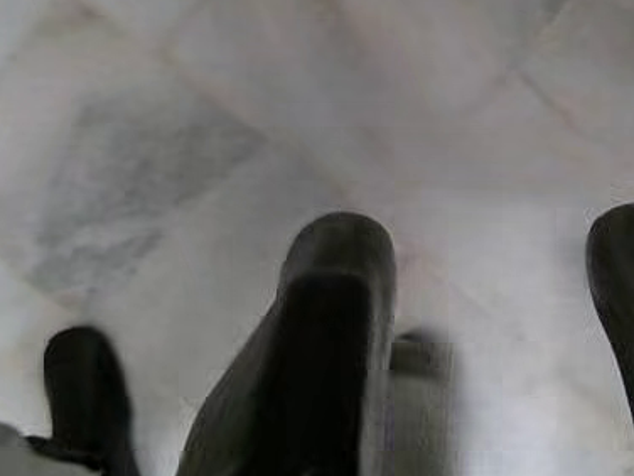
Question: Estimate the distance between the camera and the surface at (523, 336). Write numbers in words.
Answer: Six hundred thirteen millimetres

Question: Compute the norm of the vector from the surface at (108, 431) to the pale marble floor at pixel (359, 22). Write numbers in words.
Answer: Four hundred forty-three millimetres

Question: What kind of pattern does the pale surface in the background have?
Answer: It has a marble-like pattern with soft grey patches and faint brownish veins.

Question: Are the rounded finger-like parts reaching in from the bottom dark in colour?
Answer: Yes, they are black or very dark grey.

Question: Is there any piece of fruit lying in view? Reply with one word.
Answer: No

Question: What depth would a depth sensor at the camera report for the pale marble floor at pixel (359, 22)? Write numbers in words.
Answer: Six hundred forty-six millimetres

